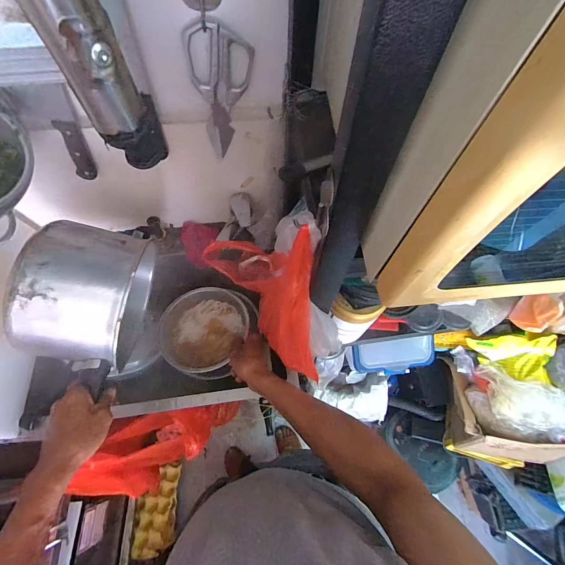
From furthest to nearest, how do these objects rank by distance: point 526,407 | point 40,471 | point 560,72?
1. point 526,407
2. point 40,471
3. point 560,72

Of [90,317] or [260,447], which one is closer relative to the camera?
[90,317]

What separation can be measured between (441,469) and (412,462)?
0.10 meters

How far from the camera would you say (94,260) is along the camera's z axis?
438 mm

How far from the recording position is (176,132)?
1.700ft

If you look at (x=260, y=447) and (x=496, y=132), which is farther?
(x=260, y=447)

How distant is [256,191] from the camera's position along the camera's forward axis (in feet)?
2.09

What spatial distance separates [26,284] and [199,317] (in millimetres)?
329

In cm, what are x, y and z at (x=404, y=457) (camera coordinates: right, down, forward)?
(44.2, 63.6, 108.3)

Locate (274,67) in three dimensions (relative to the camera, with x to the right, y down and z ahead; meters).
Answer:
(-0.012, -0.316, 0.452)

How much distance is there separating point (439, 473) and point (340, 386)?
439 mm

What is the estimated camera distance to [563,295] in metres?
0.58

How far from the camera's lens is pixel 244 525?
0.35 meters

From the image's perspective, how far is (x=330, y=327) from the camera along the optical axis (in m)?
0.44

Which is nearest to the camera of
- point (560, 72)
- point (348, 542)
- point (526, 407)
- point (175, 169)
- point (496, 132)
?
point (560, 72)

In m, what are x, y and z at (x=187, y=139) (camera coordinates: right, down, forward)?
(-0.165, -0.248, 0.535)

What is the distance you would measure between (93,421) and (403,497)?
1.365ft

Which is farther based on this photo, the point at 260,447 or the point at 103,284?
the point at 260,447

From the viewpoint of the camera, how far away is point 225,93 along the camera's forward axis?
471 millimetres

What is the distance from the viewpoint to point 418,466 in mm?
1054

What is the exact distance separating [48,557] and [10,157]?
74.6 centimetres

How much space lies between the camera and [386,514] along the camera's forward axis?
1.175 ft

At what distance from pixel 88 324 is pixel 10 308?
0.09 metres
